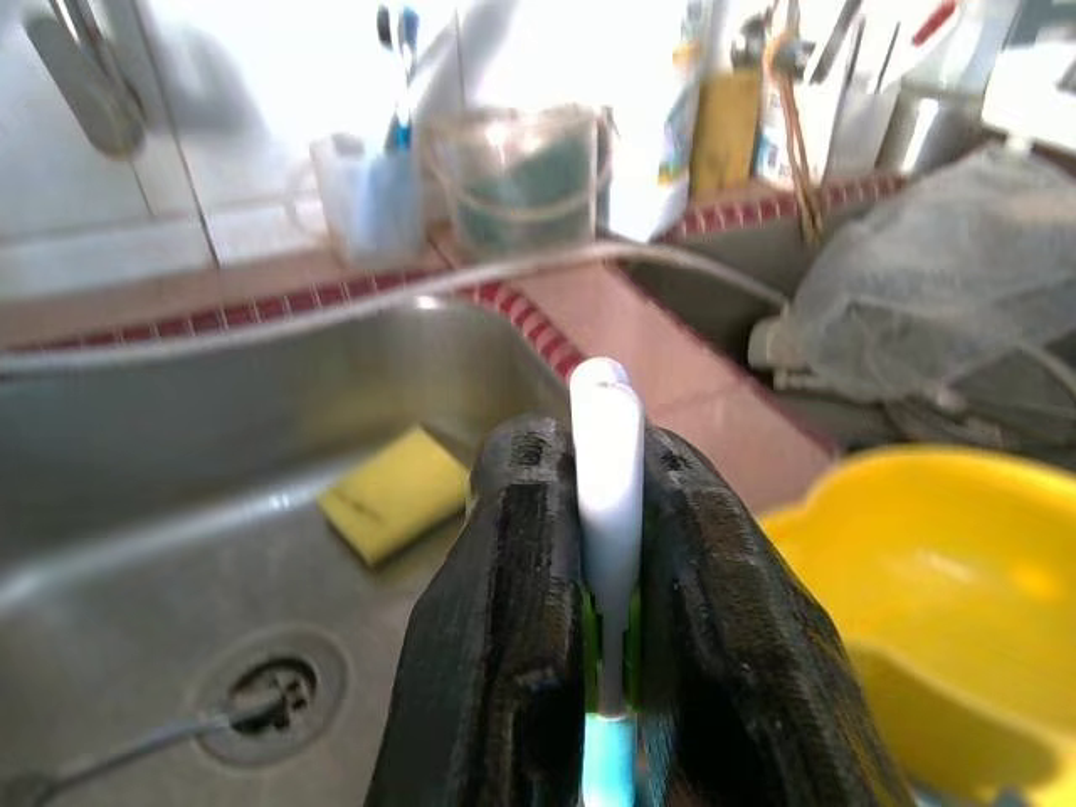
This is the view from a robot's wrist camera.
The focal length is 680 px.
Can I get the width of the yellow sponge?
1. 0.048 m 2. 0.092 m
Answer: 2. 0.092 m
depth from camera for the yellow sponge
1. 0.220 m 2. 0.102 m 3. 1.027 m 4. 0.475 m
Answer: 4. 0.475 m
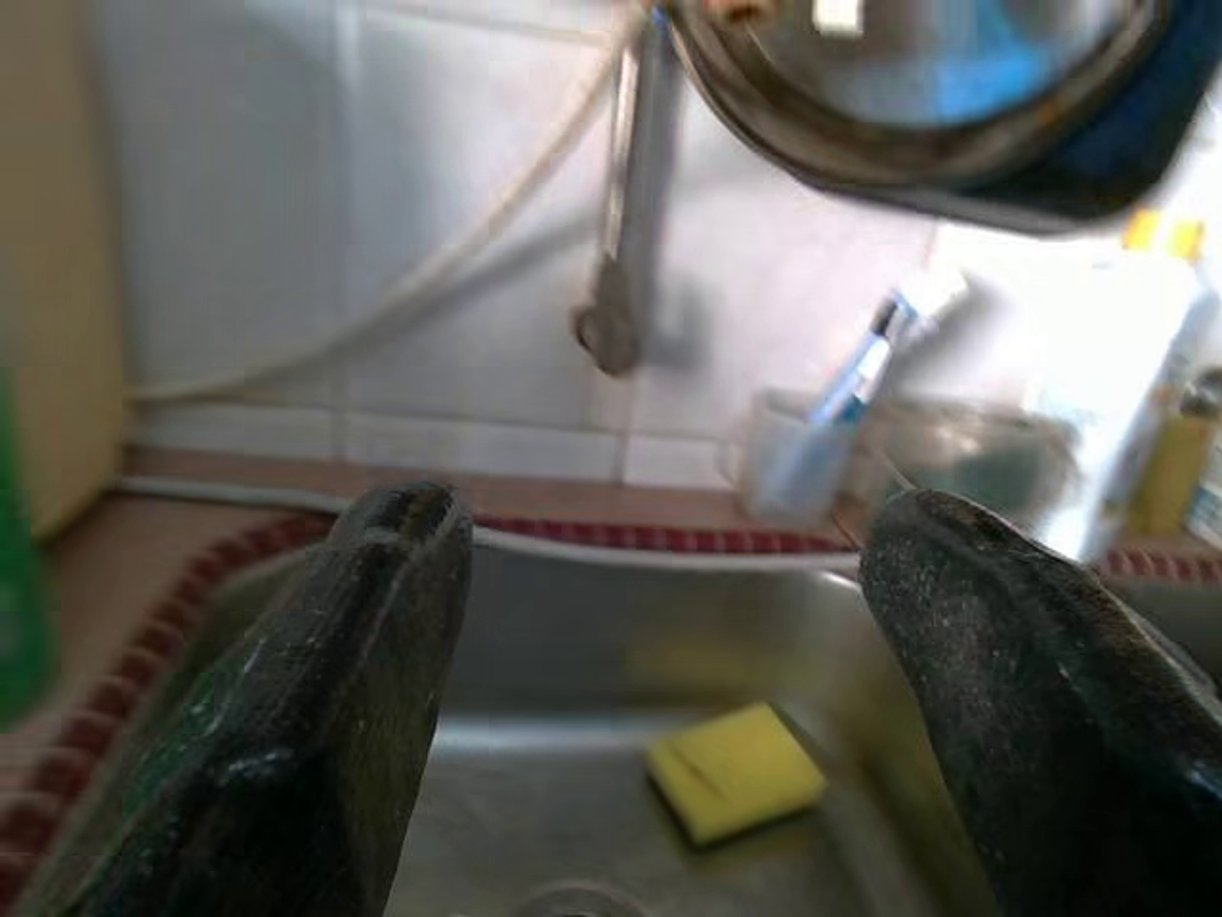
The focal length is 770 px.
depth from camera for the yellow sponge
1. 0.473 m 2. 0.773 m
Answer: 1. 0.473 m
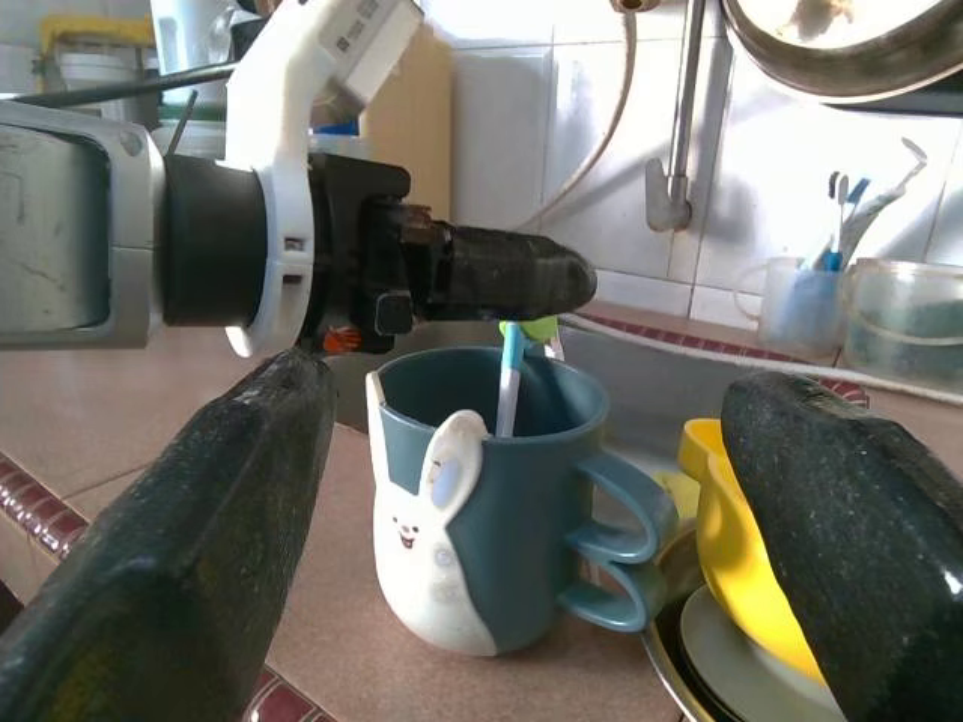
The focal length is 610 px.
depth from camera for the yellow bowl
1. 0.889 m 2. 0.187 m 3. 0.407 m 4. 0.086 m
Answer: 2. 0.187 m
